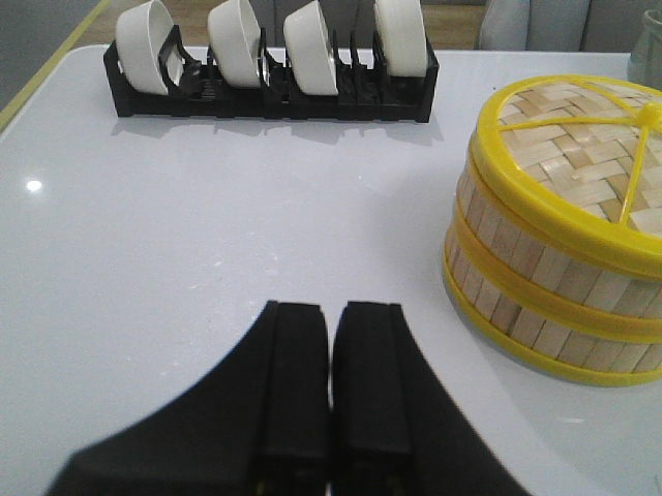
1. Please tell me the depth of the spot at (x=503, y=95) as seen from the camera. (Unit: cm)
Around 41.8 cm.
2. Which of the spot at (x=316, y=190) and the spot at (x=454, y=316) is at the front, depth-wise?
The spot at (x=454, y=316).
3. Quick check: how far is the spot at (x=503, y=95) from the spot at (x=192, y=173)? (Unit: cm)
Around 33.8 cm.
